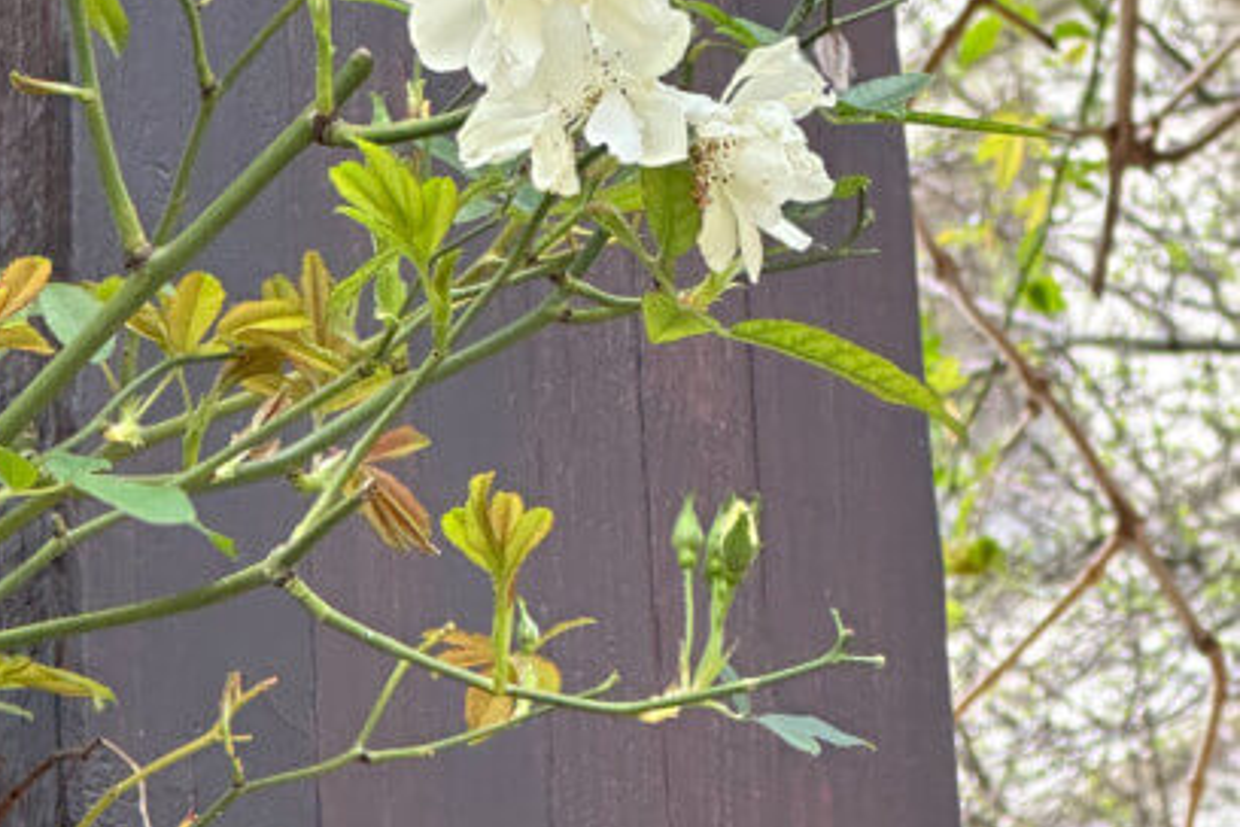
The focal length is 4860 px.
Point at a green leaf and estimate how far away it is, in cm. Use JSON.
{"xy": [843, 363], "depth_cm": 74.6}
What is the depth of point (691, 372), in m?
0.993
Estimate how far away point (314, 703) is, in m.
0.914
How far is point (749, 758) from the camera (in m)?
0.970
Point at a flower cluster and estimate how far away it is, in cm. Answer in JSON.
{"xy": [545, 1], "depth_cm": 70.8}
